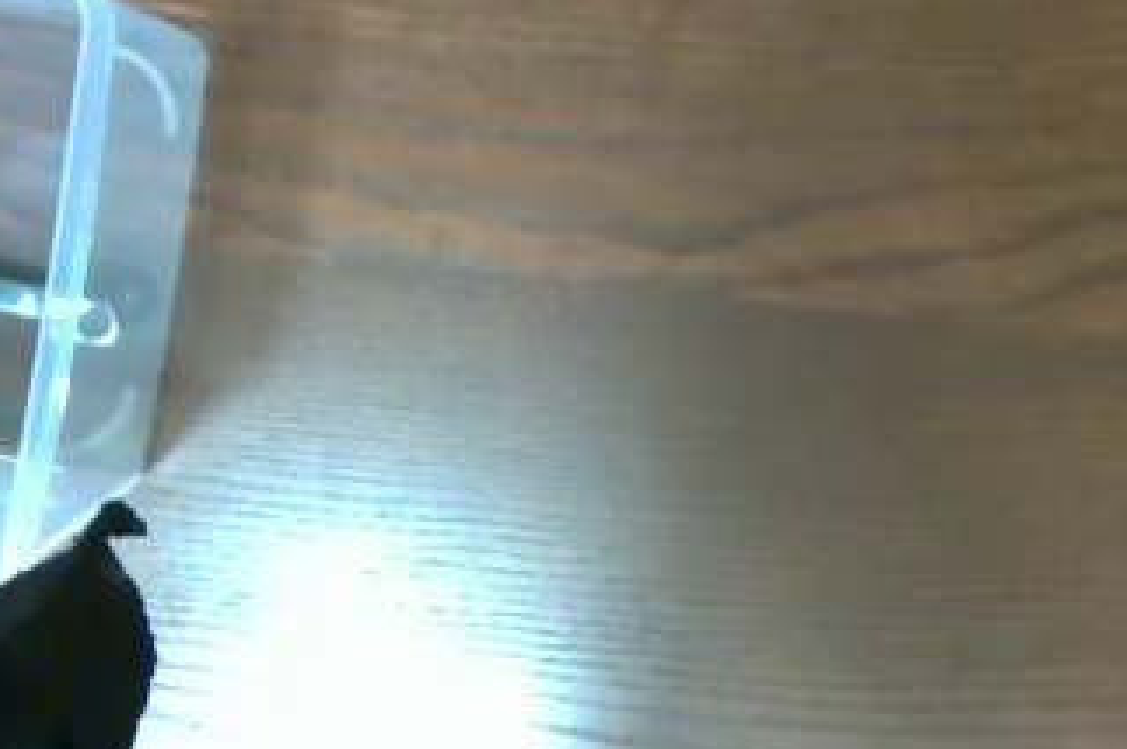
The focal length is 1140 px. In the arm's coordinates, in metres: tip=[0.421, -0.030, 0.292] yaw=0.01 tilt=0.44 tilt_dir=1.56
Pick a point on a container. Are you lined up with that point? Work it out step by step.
Container: at (26, 89)
Spot straight below the gripper: (677, 326)
Gap right in the picture ≈ -0.229 m
Gap up in the picture ≈ 0.081 m
Picture right, in the arm's axes = (cos(yaw), sin(yaw)) = (cos(0.01), sin(0.01)) = (1.000, 0.010)
Picture up, in the arm's axes = (-sin(yaw), cos(yaw)) = (-0.010, 1.000)
Move = gap right × picture right + gap up × picture up = -0.229 × (1.000, 0.010) + 0.081 × (-0.010, 1.000) = (-0.230, 0.079) m
Target = tip + move = (0.421, -0.030) + (-0.230, 0.079) = (0.191, 0.049) m
Length of the move = √((-0.230)² + 0.079²) = 0.243 m
Lined up (within 0.02 m)? 0.243 ≥ 0.02, so no
